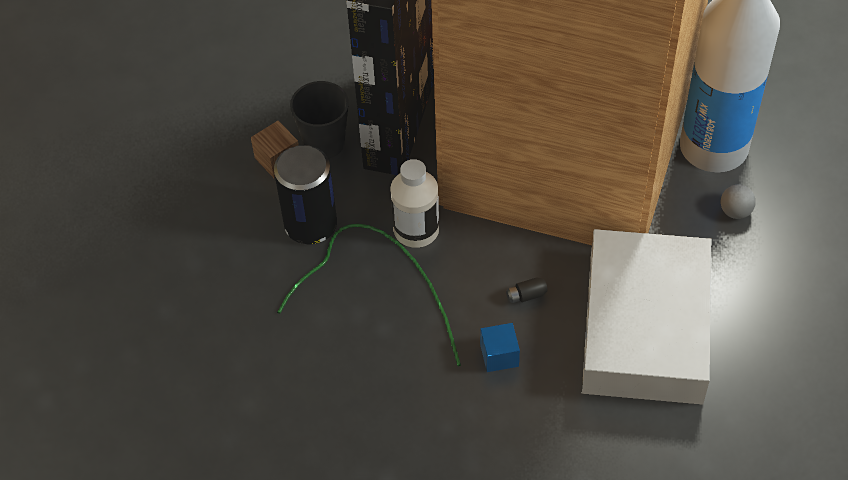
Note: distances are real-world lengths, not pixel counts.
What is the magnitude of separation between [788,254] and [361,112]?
0.55 m

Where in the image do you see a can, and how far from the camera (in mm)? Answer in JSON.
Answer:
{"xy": [306, 194], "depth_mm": 1749}

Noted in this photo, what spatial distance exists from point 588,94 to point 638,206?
0.628 feet

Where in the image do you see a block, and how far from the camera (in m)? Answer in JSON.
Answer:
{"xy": [272, 145], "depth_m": 1.874}

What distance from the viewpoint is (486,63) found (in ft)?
5.29

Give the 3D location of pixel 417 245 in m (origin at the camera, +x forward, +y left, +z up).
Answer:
(1.829, 0.008, -0.007)

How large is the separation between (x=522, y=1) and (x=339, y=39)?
0.56 metres

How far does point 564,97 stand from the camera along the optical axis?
1.62 metres

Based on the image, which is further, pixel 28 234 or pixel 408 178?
pixel 28 234

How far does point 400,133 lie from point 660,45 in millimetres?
420

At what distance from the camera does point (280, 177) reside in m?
1.75

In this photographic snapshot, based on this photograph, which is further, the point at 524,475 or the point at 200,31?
the point at 200,31

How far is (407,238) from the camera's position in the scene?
1.82m

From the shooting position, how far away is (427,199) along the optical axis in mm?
1764

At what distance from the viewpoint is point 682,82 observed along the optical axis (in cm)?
175.0

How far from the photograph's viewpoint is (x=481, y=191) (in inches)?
71.24

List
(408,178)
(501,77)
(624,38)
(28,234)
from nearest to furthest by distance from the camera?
(624,38) < (501,77) < (408,178) < (28,234)

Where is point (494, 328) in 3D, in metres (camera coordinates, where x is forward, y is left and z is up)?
(1.721, -0.081, -0.102)

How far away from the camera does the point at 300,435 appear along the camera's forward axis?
169.3 cm
